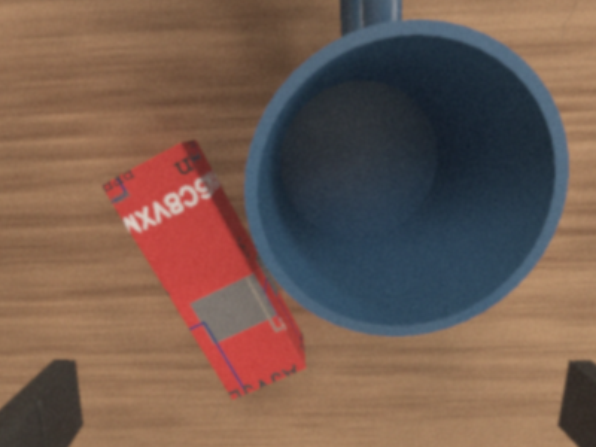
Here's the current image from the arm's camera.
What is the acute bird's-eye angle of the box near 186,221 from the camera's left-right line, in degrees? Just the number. 64
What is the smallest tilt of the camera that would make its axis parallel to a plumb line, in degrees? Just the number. 15
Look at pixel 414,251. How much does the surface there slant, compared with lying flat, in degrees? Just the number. 85
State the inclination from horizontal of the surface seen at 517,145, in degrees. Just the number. 87
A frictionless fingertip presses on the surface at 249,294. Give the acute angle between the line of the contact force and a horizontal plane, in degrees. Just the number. 90
